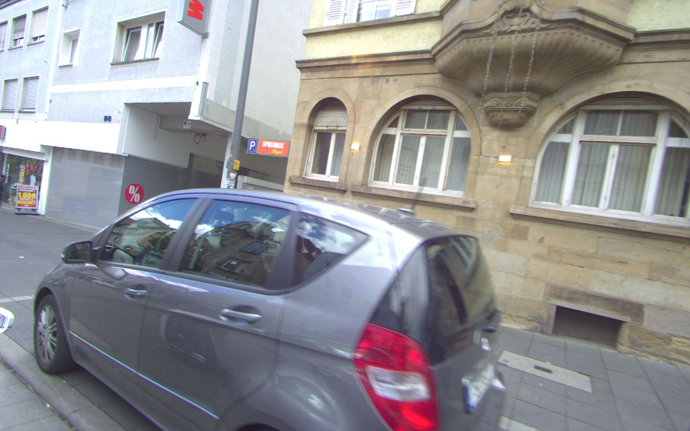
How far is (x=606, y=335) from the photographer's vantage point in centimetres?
516

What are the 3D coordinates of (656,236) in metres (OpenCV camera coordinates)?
(4.14, 0.14, 4.75)

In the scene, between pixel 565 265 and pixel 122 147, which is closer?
pixel 565 265

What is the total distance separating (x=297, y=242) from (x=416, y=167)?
19.2ft

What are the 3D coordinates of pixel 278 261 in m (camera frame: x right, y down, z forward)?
(-0.69, 0.36, 3.58)

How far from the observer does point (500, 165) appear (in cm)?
579

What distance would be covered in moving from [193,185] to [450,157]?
11.1 metres

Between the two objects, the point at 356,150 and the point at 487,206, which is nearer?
the point at 487,206

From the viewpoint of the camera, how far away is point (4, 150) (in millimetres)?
16978

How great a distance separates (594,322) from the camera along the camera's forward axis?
5.22 metres

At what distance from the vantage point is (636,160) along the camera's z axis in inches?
218

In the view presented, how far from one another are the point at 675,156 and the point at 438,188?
3473mm

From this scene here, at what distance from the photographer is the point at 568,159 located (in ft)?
19.6

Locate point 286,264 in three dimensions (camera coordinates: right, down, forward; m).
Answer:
(-0.59, 0.37, 3.51)

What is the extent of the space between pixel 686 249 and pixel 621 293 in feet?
3.01

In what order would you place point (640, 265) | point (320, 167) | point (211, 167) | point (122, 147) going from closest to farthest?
point (640, 265) < point (320, 167) < point (122, 147) < point (211, 167)

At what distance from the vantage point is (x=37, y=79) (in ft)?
49.8

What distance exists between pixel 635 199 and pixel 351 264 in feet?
16.7

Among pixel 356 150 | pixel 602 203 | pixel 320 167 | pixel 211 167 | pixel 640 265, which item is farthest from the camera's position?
pixel 211 167

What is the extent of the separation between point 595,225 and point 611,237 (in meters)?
0.27

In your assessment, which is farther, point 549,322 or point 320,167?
point 320,167

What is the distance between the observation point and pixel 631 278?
16.1 feet

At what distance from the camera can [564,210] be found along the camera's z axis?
18.3 ft
